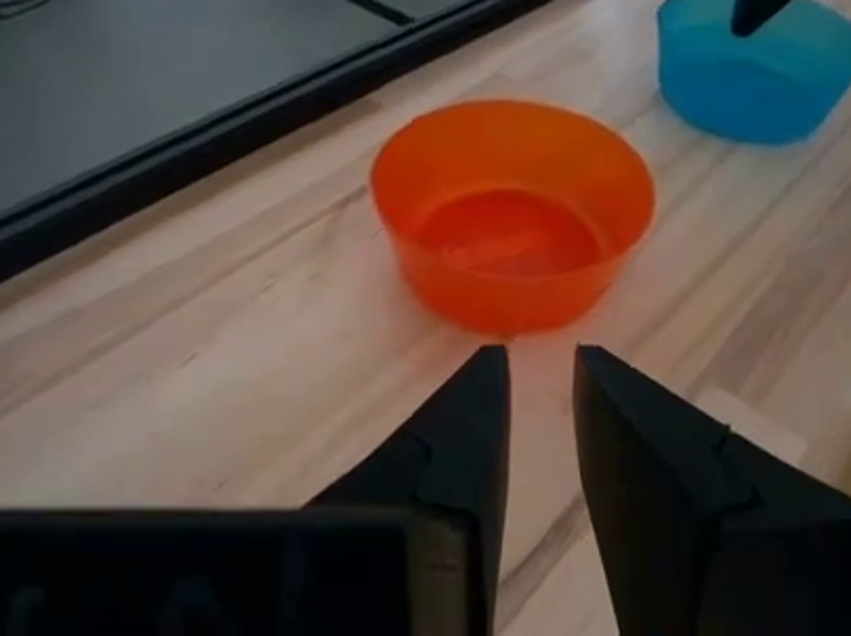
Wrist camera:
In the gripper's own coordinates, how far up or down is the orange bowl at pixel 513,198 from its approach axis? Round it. 0.03 m down
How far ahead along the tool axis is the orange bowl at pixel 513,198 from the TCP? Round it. roughly 0.24 m
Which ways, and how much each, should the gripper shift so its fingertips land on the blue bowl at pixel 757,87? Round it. 0.15 m to the right / 0.02 m up / 0.31 m forward
